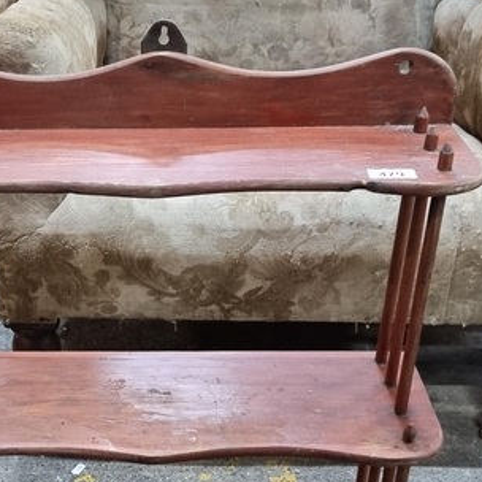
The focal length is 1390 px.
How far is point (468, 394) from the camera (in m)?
2.022
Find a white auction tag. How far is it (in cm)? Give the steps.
Pixel: (392, 173)
Edge pixels: (367, 172), (417, 175)
Span in the image = sqrt((417 - 367)^2 + (175 - 172)^2) = 50 px
Physical span ≈ 4.7 cm
Depth = focal length * physical span / span in the image = 1390 * 4.7 / 50 = 130.7 cm
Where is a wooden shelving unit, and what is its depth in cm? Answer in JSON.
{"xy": [168, 389], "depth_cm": 150.8}
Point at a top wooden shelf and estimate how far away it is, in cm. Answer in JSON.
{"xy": [186, 130], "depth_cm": 140.9}
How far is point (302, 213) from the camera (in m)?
1.740
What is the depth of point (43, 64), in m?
1.662
